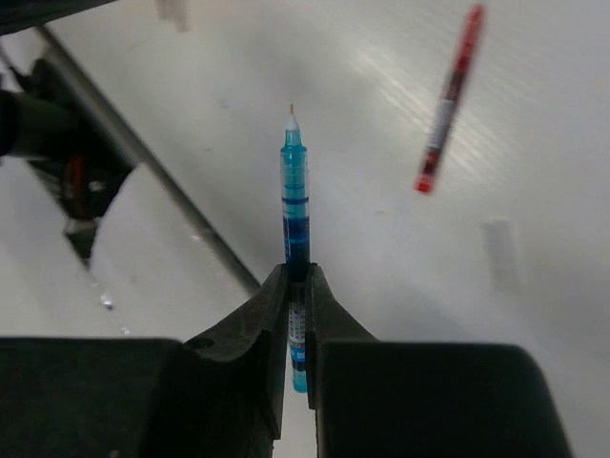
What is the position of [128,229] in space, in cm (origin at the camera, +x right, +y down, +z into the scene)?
(-18.4, 0.3, 36.9)

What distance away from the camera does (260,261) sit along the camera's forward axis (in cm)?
30.4

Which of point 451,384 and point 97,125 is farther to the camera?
point 97,125

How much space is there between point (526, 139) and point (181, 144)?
276 millimetres

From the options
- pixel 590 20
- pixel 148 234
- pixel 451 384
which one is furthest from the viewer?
pixel 148 234

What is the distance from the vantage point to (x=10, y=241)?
47.6cm

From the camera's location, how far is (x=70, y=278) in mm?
420

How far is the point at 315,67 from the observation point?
0.914 ft

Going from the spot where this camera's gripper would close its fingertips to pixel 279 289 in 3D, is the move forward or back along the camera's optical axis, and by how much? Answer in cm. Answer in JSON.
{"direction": "back", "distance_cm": 3.5}

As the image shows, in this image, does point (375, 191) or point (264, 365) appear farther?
point (375, 191)

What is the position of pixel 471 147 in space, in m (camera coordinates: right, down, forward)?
(0.098, -0.049, 0.231)

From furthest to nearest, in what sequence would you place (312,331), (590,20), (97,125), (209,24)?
(97,125) > (209,24) > (590,20) > (312,331)

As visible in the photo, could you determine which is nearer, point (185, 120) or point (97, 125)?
point (185, 120)

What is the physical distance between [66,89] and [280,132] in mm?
277

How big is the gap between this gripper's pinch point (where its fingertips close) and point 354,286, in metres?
0.126

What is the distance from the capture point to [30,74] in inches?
17.06

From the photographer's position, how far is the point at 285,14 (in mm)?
289

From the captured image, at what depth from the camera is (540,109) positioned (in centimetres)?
21.4

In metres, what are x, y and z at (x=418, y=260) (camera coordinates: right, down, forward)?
(0.070, 0.022, 0.247)

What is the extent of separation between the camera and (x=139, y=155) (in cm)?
36.4

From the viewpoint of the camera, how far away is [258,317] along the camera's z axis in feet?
0.300

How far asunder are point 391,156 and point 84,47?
0.371 m

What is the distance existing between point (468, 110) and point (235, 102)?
0.602 ft

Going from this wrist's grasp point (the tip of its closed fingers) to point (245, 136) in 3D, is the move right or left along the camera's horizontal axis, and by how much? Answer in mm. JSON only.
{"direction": "left", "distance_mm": 50}

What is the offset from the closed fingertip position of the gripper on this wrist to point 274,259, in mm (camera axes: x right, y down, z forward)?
(-25, 7, 149)

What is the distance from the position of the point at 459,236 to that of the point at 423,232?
0.023 metres

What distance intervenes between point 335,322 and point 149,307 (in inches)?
12.63
